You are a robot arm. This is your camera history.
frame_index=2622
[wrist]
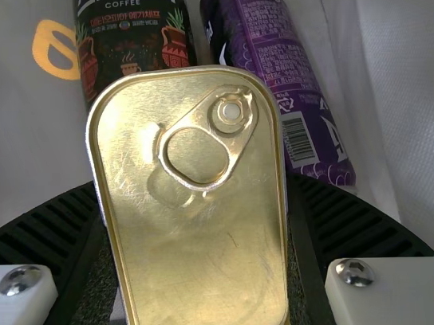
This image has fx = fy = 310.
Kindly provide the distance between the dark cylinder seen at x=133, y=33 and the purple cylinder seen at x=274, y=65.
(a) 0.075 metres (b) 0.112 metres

a

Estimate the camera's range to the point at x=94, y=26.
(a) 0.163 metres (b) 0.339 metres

a

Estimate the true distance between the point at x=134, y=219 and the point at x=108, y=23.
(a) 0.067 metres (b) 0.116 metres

b

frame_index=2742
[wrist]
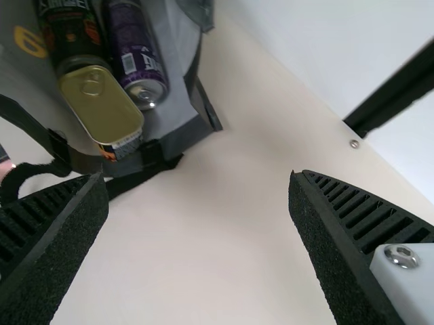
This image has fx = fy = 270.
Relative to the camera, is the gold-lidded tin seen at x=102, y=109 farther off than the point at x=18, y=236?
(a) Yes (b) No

a

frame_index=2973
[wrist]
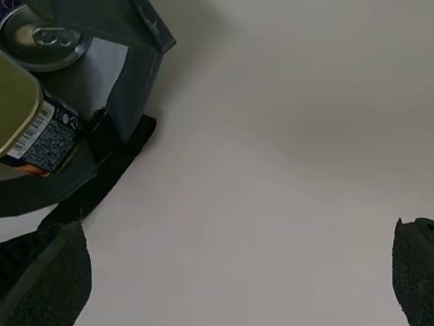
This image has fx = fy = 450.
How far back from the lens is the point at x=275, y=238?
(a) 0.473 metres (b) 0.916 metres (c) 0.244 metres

c

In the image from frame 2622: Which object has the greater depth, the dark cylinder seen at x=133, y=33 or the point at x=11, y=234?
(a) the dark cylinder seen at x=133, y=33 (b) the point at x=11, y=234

a

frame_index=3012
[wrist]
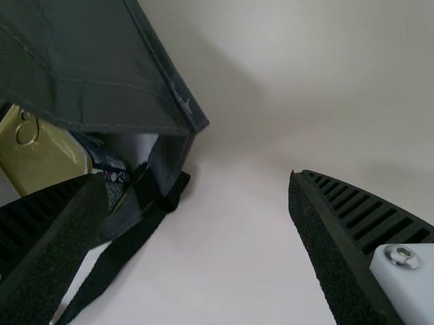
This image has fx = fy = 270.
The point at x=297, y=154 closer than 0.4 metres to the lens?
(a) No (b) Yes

b

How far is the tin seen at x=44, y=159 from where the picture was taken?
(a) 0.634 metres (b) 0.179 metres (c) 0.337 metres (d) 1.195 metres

b

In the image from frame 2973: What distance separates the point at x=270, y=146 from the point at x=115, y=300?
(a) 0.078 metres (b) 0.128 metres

b

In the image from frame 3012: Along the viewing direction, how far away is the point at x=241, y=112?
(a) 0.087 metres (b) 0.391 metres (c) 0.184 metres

c

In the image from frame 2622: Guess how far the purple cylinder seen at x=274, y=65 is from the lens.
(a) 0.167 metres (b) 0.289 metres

a

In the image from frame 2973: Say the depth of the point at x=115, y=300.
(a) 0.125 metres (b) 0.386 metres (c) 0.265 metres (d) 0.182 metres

c

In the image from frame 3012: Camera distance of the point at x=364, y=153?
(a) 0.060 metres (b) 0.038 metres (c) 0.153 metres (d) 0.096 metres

c

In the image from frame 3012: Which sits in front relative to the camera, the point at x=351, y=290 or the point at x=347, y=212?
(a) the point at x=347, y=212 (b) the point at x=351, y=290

b

